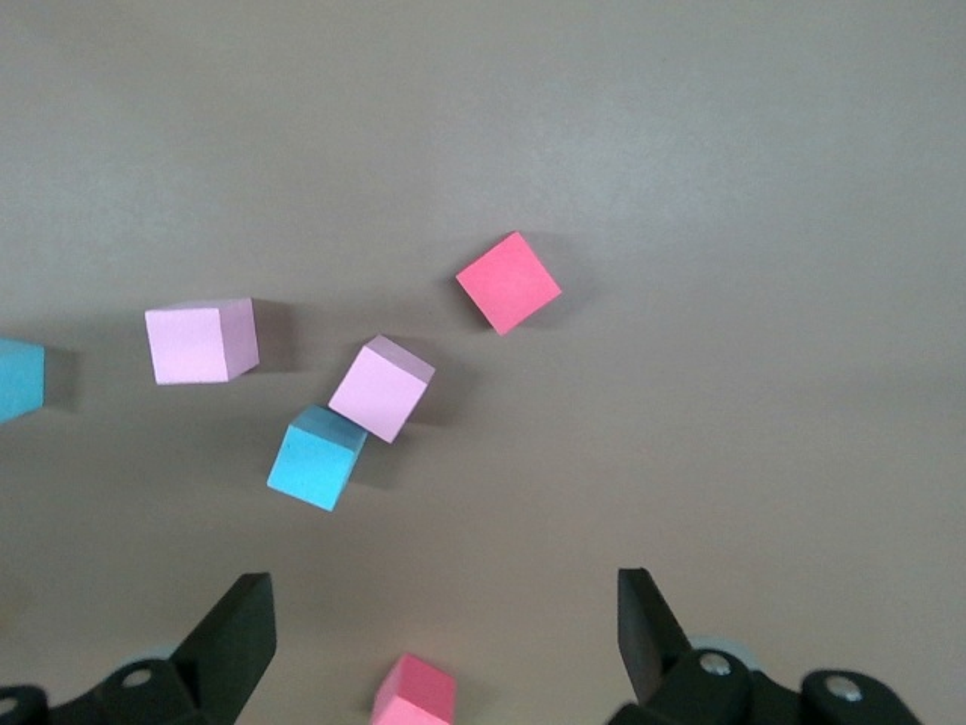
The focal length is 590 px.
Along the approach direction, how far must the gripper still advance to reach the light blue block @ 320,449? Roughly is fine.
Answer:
approx. 32 centimeters
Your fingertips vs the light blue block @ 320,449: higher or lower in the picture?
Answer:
lower
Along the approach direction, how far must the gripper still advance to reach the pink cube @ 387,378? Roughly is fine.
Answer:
approx. 31 centimeters
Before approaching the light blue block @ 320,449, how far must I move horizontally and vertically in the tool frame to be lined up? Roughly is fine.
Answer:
left: 12 centimeters, down: 5 centimeters
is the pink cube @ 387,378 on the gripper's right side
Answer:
no
